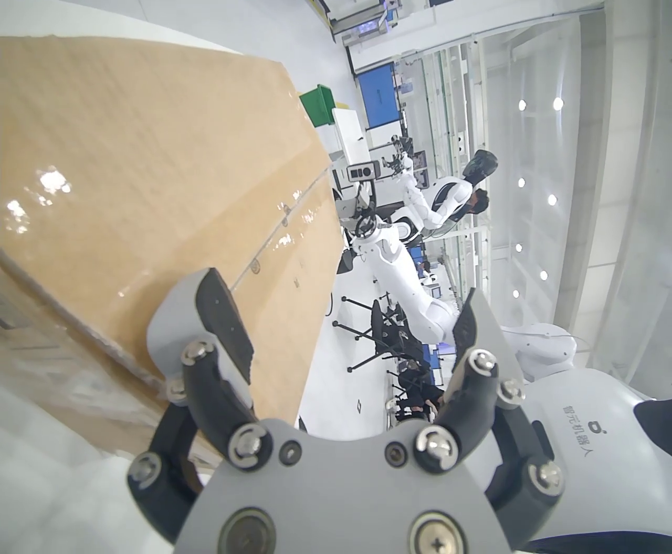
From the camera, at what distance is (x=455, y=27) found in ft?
13.118

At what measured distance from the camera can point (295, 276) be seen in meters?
0.222

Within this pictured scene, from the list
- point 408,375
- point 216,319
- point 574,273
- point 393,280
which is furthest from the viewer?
point 574,273

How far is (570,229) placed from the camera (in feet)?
14.833

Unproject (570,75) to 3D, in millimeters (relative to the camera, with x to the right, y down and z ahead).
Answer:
(3642, -3232, 3562)

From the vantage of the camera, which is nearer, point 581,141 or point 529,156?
point 581,141

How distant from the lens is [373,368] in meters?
3.541

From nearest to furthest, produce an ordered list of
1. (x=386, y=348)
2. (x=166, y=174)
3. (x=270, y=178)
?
(x=166, y=174)
(x=270, y=178)
(x=386, y=348)

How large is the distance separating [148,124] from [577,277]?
6478 mm

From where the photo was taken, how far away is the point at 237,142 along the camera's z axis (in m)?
0.170

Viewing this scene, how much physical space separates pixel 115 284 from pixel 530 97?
6.676 metres

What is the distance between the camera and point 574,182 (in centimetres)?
417.6

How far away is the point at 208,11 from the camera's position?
137.7 centimetres

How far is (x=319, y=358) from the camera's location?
88.83 inches

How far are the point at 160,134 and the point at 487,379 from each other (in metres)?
0.170

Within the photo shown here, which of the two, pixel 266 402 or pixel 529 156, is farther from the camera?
pixel 529 156

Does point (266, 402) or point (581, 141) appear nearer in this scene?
point (266, 402)

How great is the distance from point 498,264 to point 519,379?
7208 millimetres

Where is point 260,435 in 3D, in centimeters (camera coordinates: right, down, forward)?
(-2.0, 3.8, 5.9)

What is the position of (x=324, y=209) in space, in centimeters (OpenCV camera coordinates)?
(-2.3, -8.7, 31.8)

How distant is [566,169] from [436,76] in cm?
316.3

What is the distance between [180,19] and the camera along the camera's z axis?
1.163 m

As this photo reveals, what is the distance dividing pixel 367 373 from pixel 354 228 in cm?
312.1
